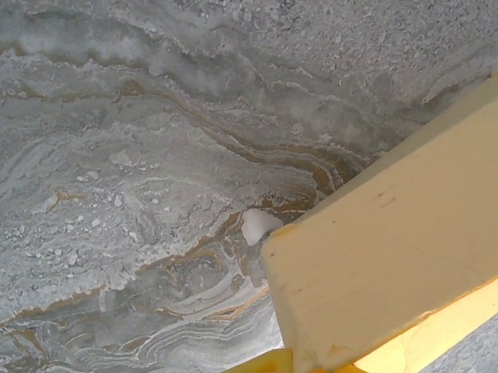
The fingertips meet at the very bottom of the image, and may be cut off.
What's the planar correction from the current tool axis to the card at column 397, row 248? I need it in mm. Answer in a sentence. In the gripper frame, pointing the fingers straight at the card at column 397, row 248 calls for a shift of 26 millimeters right and 27 millimeters up.
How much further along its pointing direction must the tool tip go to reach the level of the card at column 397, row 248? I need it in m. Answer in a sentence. The card at column 397, row 248 lies ahead of the gripper tips, along the gripper axis, by 0.014 meters.
